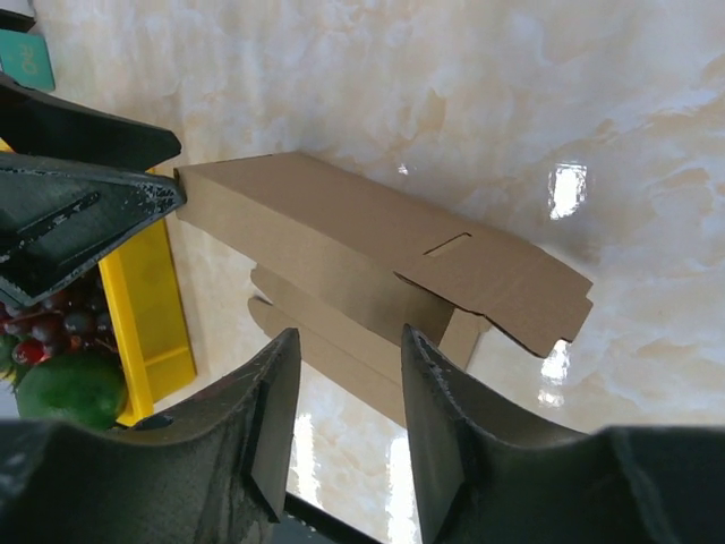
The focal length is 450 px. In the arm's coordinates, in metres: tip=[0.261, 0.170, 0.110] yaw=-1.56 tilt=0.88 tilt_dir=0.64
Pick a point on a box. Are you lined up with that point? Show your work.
Box: pixel (360, 260)
Where the gripper would land if lowered vertically: (374, 325)
Error right in the image ≈ -0.006 m
Error up in the image ≈ 0.023 m
Image right, in the arm's axes = (cos(yaw), sin(yaw)) = (cos(-1.56), sin(-1.56)) = (0.011, -1.000)
Image up, in the arm's axes = (-sin(yaw), cos(yaw)) = (1.000, 0.011)
Move = error right × image right + error up × image up = -0.006 × (0.011, -1.000) + 0.023 × (1.000, 0.011) = (0.023, 0.006) m
Goal = tip + move = (0.261, 0.170) + (0.023, 0.006) = (0.284, 0.176) m
Length of the move = √(0.023² + 0.006²) = 0.024 m
Lined up (within 0.02 m)? 0.024 ≥ 0.02, so no
